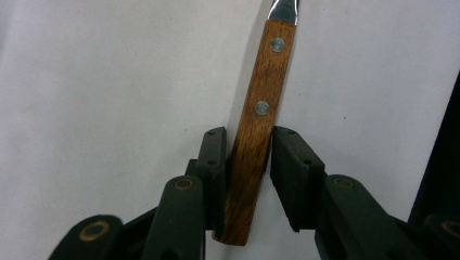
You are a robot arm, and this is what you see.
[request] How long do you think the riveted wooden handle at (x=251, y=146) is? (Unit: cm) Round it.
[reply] 10 centimetres
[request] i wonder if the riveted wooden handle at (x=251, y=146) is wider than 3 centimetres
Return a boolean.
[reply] false
